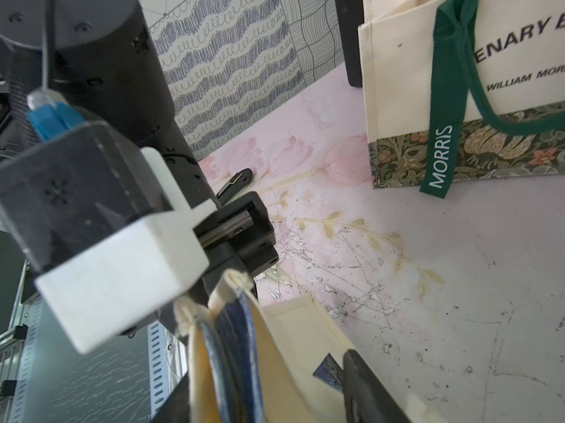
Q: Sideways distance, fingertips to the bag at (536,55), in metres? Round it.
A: 0.27m to the right
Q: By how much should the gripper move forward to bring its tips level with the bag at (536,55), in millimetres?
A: 244mm
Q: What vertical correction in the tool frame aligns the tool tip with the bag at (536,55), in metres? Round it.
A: 0.11m up
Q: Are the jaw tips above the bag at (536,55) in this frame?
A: no
